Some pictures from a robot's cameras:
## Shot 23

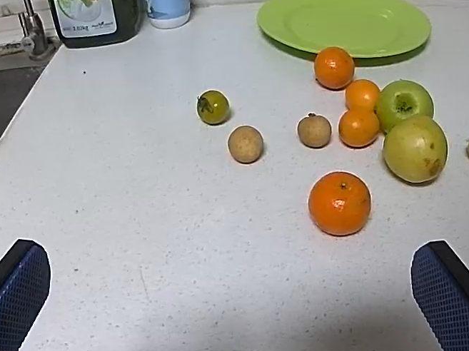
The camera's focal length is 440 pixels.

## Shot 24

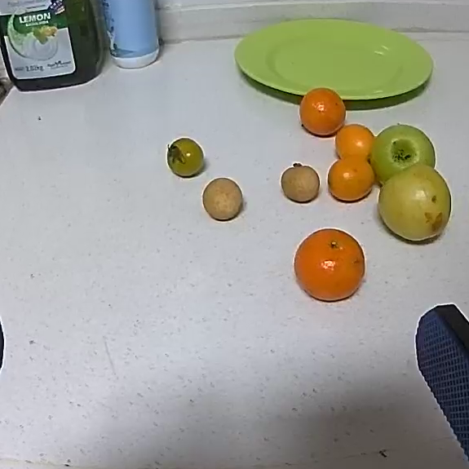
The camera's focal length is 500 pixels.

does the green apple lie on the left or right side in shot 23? right
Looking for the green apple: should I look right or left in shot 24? right
